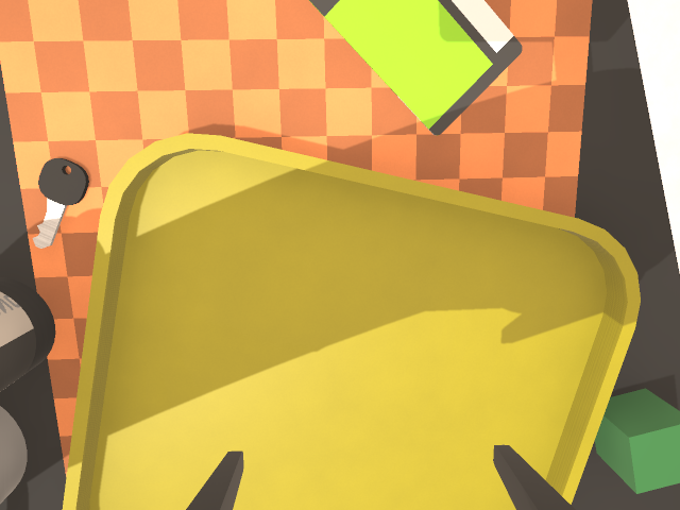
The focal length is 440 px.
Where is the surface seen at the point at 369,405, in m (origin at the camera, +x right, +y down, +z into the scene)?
(0.015, 0.076, 0.224)

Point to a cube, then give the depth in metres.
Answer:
(641, 440), 0.204 metres

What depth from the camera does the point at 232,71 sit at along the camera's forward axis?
19.3 centimetres

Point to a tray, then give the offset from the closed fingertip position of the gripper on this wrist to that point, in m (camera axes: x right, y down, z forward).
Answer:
(336, 336), offset (-0.012, -0.031, 0.059)

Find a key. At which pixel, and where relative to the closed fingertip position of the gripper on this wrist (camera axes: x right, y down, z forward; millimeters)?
[58,196], offset (-135, -97, 41)

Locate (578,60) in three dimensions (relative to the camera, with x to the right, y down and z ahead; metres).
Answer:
(0.107, -0.088, 0.199)

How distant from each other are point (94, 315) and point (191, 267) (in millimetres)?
45

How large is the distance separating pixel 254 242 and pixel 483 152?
0.374 feet

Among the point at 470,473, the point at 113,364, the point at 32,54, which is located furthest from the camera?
the point at 470,473

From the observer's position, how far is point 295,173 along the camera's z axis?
200 mm

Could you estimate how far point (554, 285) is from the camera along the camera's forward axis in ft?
0.709

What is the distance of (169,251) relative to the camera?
0.204m

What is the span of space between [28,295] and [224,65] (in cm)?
13.7

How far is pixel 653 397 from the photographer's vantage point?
0.736ft

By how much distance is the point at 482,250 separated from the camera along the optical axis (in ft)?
0.693

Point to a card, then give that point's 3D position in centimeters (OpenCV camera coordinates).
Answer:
[427,50], at (3.8, -9.0, 19.5)

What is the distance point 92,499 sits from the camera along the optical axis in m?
0.227

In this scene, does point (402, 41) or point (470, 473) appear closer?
point (402, 41)

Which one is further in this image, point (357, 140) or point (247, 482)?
point (247, 482)

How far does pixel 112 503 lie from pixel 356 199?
19.8 centimetres

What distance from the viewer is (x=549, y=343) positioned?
0.729 feet
